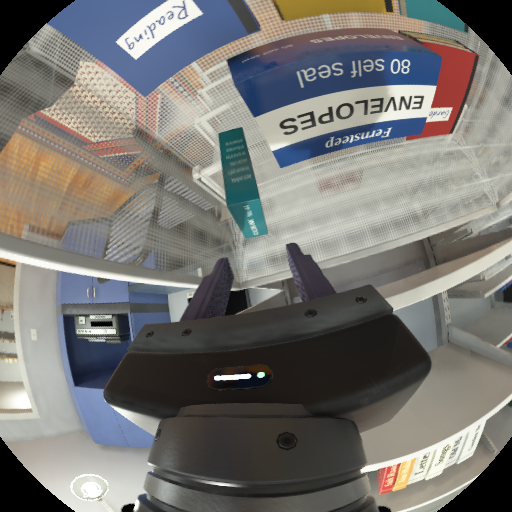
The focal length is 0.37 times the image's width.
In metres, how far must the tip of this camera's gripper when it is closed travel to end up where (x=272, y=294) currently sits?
1.219

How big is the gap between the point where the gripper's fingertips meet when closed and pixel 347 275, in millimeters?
569

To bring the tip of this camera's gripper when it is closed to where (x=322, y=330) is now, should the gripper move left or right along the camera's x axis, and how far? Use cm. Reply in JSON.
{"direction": "right", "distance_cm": 1.9}

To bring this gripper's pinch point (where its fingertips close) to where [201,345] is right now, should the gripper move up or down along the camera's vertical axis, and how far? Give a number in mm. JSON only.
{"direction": "down", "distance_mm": 27}

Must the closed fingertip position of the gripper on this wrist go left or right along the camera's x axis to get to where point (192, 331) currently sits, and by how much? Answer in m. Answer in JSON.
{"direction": "left", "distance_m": 0.029}

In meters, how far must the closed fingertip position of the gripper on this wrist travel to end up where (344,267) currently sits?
0.569

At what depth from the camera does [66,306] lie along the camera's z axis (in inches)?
41.25

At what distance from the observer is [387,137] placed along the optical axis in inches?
5.07

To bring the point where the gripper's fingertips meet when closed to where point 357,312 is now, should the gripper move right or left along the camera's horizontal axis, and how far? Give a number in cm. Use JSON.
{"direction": "right", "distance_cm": 3.3}

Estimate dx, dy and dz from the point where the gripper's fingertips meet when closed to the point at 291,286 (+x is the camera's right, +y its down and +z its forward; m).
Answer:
(0.135, 0.113, 0.532)

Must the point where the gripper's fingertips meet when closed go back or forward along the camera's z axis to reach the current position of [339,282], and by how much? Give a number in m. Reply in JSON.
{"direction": "forward", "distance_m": 0.462}

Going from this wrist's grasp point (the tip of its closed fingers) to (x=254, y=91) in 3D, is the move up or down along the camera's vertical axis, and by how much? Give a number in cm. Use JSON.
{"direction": "up", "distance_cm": 11.0}

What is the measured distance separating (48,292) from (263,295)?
2.363 meters

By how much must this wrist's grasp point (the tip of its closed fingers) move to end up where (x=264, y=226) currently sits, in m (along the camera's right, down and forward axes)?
(0.007, -0.039, 0.027)

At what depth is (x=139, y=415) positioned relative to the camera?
0.037 m

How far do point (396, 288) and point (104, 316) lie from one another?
1.877 meters

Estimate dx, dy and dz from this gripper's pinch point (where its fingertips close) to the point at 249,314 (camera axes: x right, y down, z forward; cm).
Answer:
(-0.5, 1.8, -11.2)

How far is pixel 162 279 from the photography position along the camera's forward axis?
0.158 m

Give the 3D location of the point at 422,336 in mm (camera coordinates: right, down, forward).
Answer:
(617, 298, 460)

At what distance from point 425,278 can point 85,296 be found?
2057mm
